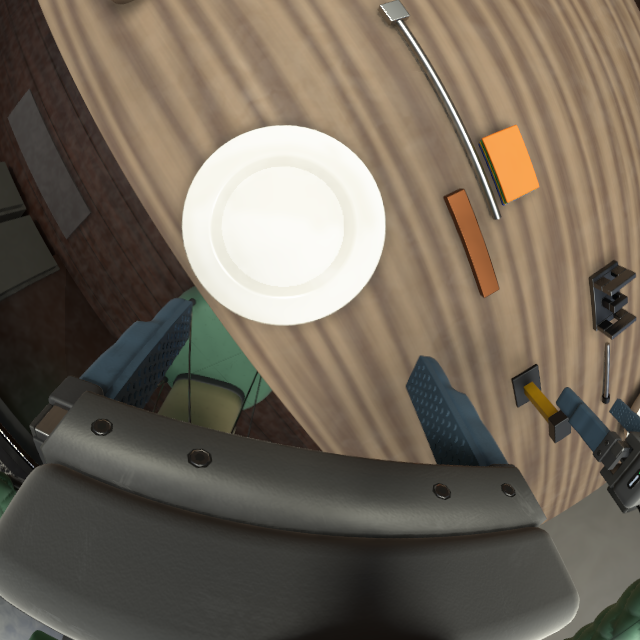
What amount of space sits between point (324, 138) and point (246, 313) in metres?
0.248

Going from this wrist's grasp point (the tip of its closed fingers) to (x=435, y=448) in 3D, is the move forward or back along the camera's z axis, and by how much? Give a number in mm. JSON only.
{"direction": "back", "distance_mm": 34}

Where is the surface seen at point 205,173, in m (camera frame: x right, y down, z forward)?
(-0.141, -0.180, 0.355)

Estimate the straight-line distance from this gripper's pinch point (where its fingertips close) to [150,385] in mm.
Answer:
73

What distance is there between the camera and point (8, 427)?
0.640 meters

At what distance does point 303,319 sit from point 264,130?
25.0 centimetres

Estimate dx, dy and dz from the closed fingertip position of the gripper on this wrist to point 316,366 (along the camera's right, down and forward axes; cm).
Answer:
(0.2, 5.8, 33.8)

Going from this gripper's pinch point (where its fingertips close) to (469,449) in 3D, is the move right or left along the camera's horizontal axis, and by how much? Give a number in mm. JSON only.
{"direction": "right", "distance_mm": 58}

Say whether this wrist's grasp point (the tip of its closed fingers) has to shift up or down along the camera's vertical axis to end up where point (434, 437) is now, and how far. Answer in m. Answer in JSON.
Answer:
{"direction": "down", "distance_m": 0.035}

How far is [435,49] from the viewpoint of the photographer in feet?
0.994

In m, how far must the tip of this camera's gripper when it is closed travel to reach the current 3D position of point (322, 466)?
0.093

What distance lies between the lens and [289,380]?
0.500 metres

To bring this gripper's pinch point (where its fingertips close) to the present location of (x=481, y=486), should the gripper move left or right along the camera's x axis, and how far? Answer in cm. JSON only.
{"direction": "right", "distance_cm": 4.5}

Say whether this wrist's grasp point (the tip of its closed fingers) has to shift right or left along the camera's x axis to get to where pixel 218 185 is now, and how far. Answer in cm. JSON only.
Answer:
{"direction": "left", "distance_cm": 11.8}

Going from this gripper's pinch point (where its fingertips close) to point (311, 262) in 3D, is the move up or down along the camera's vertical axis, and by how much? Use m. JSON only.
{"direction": "up", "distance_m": 0.088}

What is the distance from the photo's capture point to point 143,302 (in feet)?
4.206

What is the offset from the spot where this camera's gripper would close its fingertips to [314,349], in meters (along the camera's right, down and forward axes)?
(-0.001, 0.031, 0.326)

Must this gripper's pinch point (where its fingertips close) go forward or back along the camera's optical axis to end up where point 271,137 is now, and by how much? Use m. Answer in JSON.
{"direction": "forward", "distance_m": 0.189}

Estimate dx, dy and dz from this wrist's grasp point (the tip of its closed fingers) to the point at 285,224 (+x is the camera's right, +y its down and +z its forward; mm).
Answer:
(-37, -134, 246)

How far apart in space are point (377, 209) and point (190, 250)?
244 millimetres
